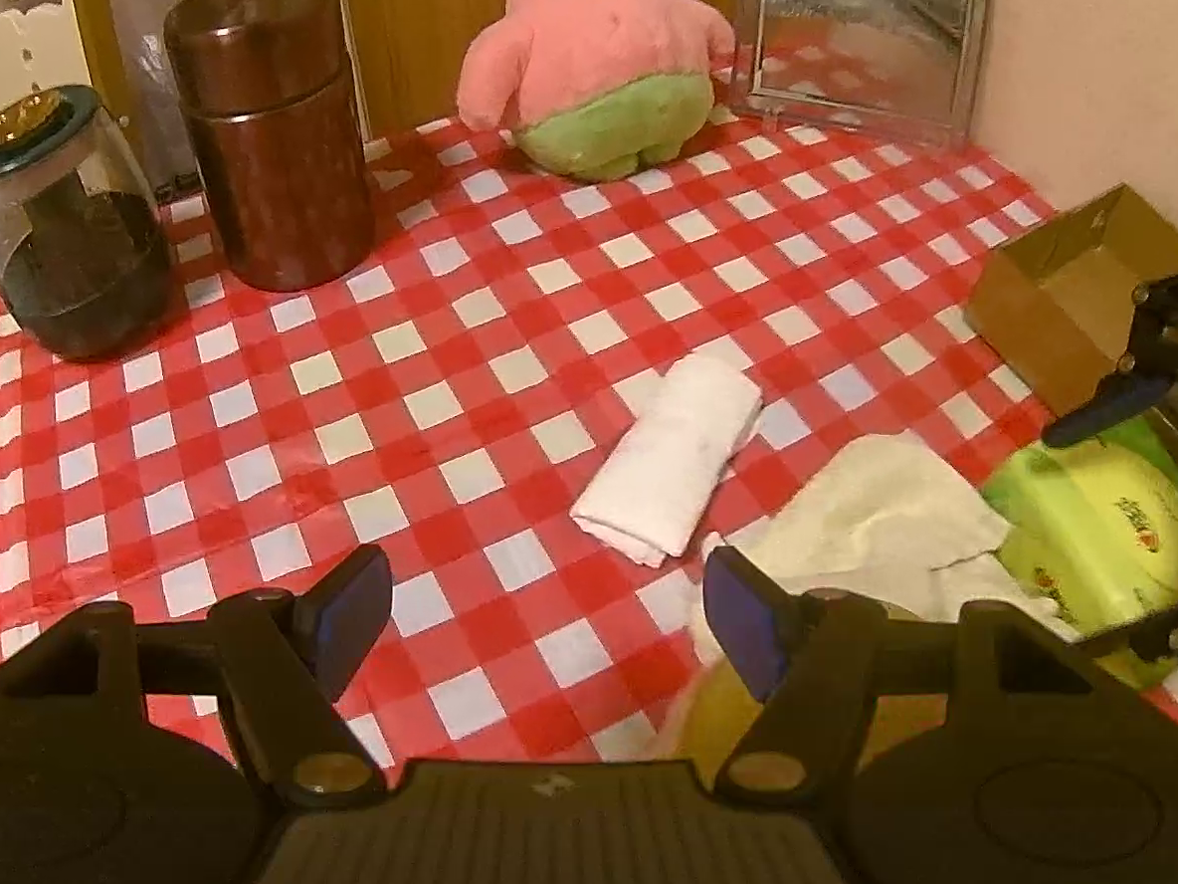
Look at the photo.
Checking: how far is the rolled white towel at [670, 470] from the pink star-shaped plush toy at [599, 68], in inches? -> 10.8 inches
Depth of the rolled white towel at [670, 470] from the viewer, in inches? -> 14.5 inches
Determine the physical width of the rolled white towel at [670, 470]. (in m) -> 0.054 metres
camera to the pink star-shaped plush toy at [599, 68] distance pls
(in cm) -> 46.7 centimetres
